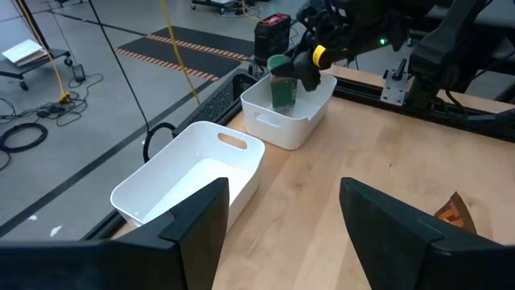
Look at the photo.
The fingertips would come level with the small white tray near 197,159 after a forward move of 34.0 cm.
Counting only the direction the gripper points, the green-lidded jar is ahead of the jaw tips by 43.3 cm.
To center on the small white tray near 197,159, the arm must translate left.
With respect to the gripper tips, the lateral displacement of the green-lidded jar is 3.6 cm right.
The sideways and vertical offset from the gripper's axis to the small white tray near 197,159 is 12.4 cm left and 12.6 cm down.
